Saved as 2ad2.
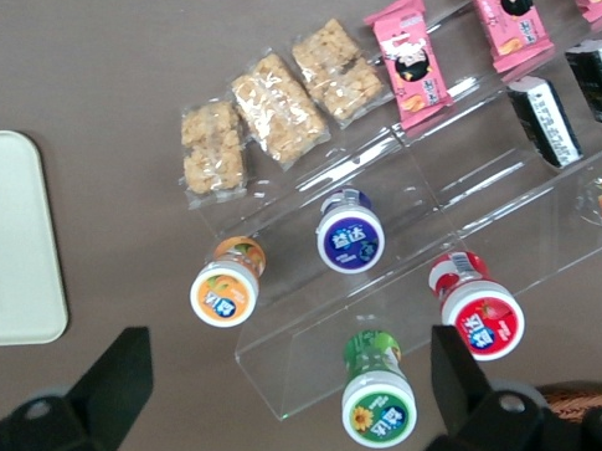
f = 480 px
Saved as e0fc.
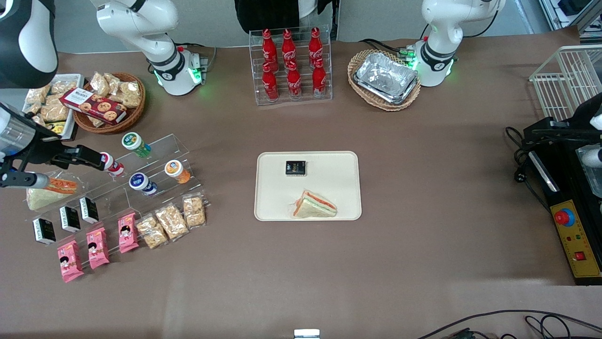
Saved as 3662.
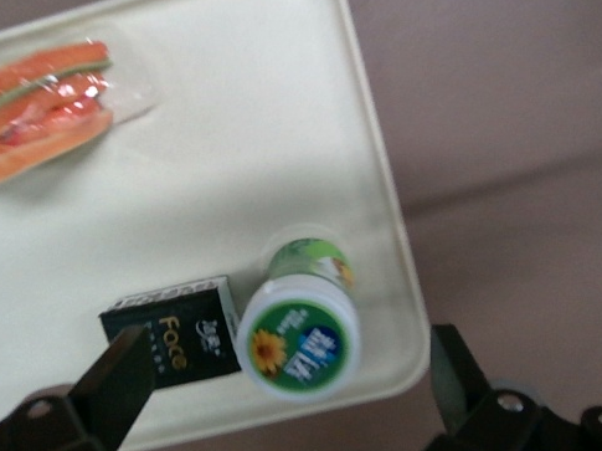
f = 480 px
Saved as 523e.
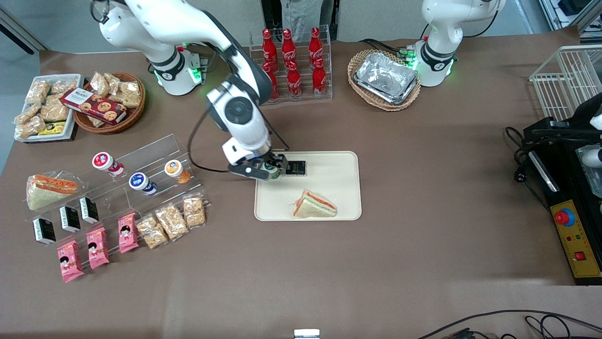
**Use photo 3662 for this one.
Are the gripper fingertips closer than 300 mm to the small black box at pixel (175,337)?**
Yes.

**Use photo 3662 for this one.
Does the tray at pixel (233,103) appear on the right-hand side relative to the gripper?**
No.

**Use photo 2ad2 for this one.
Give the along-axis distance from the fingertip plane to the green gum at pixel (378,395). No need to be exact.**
Looks like 180 mm.

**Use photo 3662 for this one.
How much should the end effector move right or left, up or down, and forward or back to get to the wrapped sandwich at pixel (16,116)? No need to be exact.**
Move the gripper 136 mm to the left, 67 mm up and 76 mm forward.

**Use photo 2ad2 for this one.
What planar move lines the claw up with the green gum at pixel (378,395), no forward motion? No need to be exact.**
Translate 47 mm to the right and 140 mm down.

